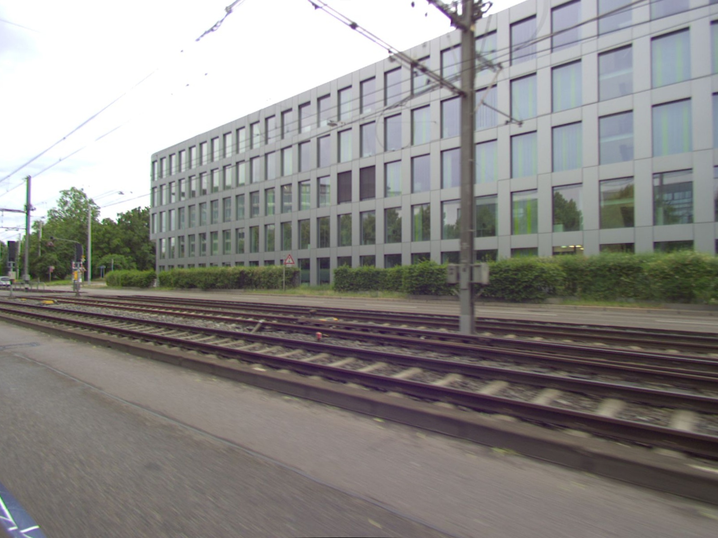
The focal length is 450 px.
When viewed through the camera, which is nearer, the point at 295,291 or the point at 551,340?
the point at 551,340

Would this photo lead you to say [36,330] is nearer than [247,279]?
Yes

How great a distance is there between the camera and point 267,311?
59.1 feet

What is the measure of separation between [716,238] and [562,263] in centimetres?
831

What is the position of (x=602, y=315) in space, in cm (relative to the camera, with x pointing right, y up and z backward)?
(863, -160, -1610)

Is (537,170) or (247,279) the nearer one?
(537,170)

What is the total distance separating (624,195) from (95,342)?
25556 millimetres

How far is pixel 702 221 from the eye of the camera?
73.1 feet

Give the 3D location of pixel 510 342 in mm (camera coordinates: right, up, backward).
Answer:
(3048, -1440, -9142)

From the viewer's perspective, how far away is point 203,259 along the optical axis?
51.6 m

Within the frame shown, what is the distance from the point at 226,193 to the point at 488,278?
4276cm

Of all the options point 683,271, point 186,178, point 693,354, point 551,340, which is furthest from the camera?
point 186,178

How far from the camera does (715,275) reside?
15.8m

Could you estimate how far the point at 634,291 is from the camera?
1877 cm

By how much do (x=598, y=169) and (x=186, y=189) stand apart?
45675mm

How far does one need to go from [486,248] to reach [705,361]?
22.9 m

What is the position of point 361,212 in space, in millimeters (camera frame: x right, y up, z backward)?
(142, 4493, -36424)

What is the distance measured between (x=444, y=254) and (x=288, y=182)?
17.9 metres

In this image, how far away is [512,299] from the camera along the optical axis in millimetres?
20478

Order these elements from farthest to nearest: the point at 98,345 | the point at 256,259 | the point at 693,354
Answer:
1. the point at 256,259
2. the point at 98,345
3. the point at 693,354

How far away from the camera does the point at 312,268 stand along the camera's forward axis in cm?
3987

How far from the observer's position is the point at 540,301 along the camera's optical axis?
19891 millimetres

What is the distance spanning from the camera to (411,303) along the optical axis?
23917mm
